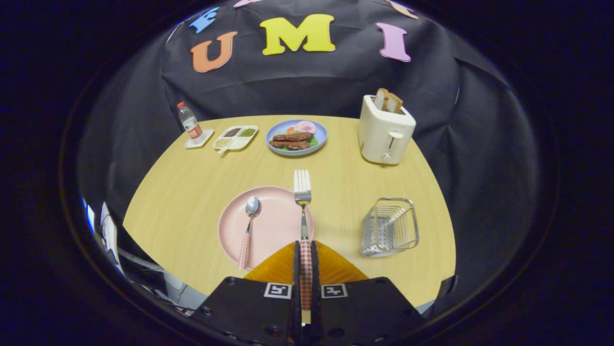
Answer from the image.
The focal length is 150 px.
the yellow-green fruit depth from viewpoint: not in the image
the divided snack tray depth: 505 millimetres
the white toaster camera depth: 337 millimetres
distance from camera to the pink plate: 295 millimetres
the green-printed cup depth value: no green-printed cup visible
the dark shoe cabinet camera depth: not visible
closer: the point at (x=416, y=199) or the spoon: the spoon
